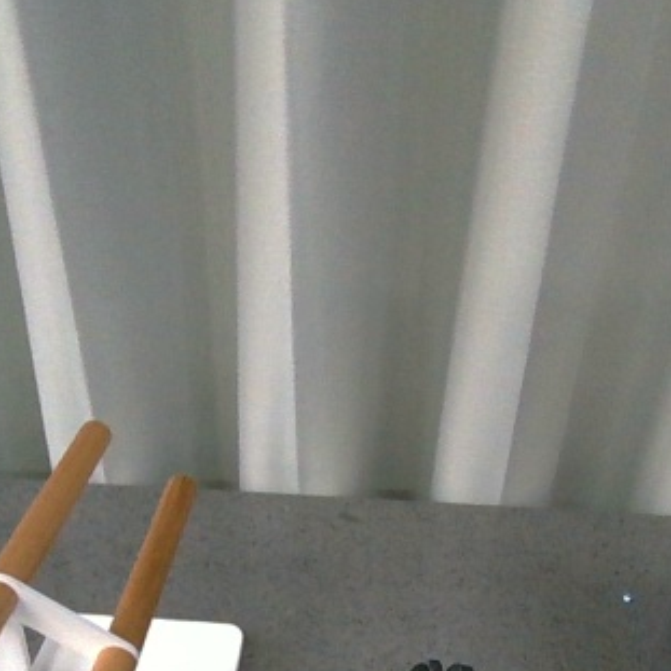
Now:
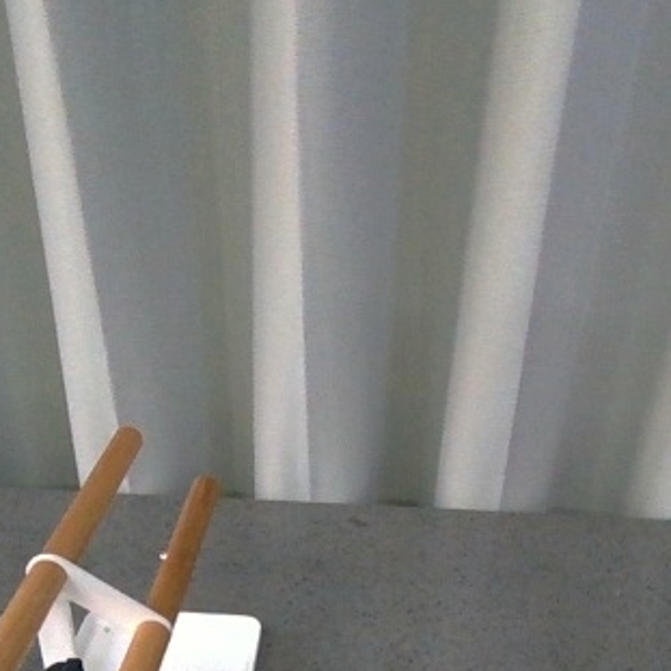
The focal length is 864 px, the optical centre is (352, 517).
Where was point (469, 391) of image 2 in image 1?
[469, 379]
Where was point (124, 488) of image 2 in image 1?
[97, 480]
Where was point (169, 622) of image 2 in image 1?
[135, 646]
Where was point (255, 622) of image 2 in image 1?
[237, 630]
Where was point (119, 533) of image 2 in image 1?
[93, 529]
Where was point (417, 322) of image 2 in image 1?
[415, 304]
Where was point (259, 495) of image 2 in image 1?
[245, 486]
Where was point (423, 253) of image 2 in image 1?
[422, 229]
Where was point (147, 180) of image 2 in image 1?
[121, 145]
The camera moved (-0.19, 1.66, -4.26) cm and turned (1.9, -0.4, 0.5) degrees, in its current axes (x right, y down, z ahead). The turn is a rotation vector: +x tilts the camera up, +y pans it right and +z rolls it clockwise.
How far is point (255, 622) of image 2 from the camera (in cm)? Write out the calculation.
Match in image 1: (237, 630)
Lens distortion: small
With the camera's turn undone = (237, 630) rotated by (-1.9, 0.4, -0.5) degrees = (244, 660)
Parallax in y = 660 − 622 = 38 px
Pixels from centre = 660 − 517 = 143 px
Depth = (focal length × move down − pixels from centre × move ahead) / parallax = (864 × 1.66 − 143 × (-4.26)) / 38 = (1434.24 − (-609.18)) / 38 = 2043.42 / 38 = 53.8 cm
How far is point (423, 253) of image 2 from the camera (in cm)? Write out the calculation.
Match in image 1: (422, 229)
Lens distortion: small
With the camera's turn undone = (422, 229) rotated by (-1.9, 0.4, -0.5) degrees = (425, 260)
Parallax in y = 260 − 253 = 7 px, too small to triangulate
Estimated depth ≈ 59.8 cm
